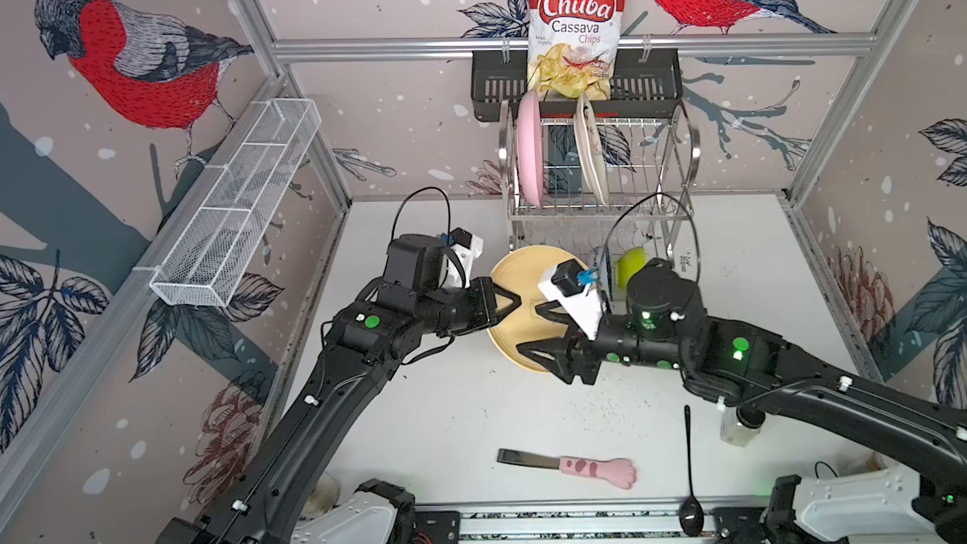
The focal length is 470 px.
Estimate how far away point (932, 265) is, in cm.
81.8
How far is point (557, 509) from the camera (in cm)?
79.0
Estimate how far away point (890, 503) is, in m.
0.511
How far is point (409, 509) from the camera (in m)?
0.666
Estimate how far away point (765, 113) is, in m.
1.108
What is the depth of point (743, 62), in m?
1.007
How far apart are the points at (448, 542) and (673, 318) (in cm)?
55.3
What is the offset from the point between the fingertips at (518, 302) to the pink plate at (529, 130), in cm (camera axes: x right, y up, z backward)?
1.8, 26.1, 1.8
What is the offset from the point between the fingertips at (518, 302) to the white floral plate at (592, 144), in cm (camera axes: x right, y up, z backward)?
13.0, 27.4, -15.6
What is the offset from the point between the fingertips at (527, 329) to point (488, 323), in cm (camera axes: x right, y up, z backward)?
-5.1, 0.9, 0.0
